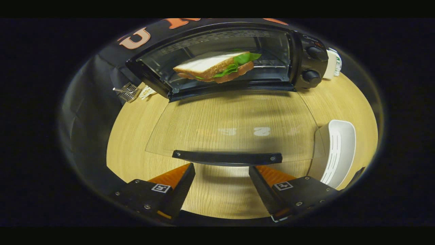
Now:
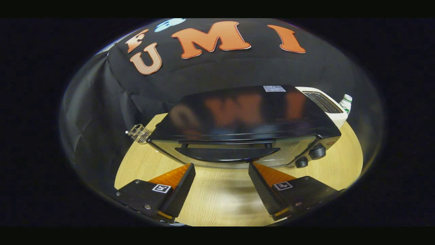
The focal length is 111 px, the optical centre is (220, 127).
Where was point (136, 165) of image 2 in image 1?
[125, 123]
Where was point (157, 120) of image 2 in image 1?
hidden
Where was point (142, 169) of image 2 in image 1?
[130, 124]
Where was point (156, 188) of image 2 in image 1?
on the gripper
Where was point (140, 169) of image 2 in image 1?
[128, 125]
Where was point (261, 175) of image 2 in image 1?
on the gripper
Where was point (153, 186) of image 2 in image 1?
on the gripper
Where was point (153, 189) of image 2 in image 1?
on the gripper
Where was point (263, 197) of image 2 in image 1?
on the gripper
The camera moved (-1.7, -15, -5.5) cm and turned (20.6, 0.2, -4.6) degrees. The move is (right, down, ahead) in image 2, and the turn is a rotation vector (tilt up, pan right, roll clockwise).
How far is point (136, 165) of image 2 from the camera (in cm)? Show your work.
Match in image 1: (125, 123)
Lens distortion: too large to triangulate
Estimated depth ≈ 42.6 cm
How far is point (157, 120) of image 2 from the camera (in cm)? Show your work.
Match in image 1: hidden, so can't triangulate
Estimated depth ≈ 76.1 cm
